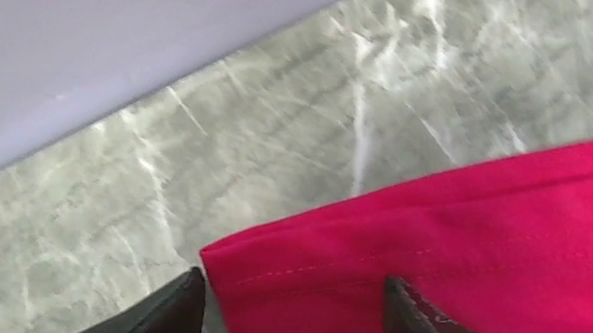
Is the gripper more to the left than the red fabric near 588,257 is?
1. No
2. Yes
2.
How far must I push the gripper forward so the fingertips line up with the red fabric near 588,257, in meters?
0.007 meters
